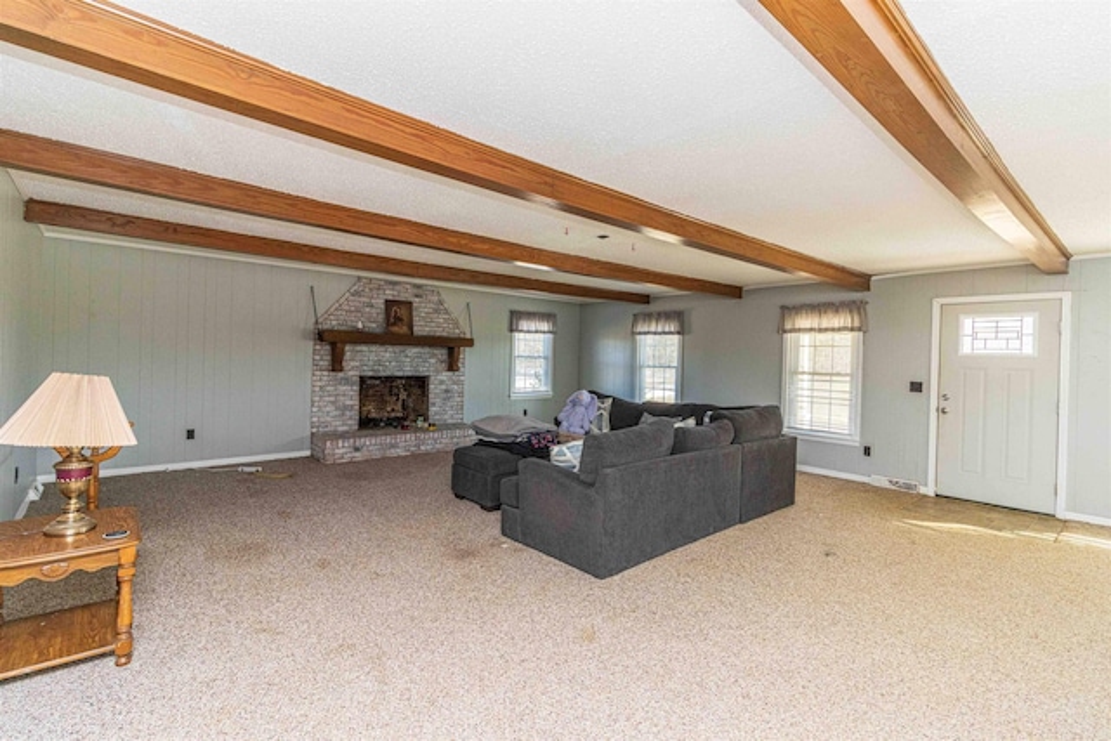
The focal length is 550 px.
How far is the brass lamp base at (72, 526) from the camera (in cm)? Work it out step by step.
Opposite edges: (42, 531), (96, 524)
True size ≈ 23.1 cm
Apparent size = √((96 − 42)² + (531 − 524)²) = 54 px
Distance from the camera = focal length × true size / apparent size = 550 × 23.1 / 54 = 235.3 cm
